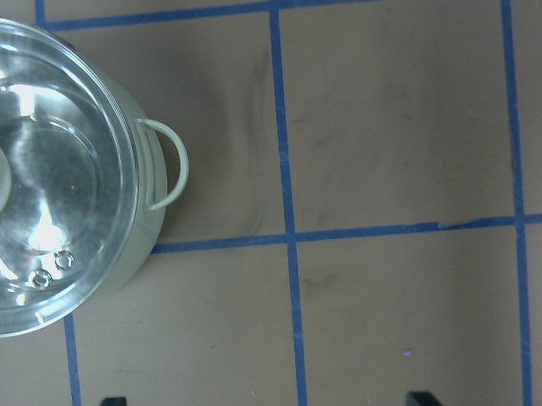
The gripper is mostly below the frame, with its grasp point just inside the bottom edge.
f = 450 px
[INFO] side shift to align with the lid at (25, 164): left by 18.0 centimeters
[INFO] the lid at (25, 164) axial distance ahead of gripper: 22.2 centimeters
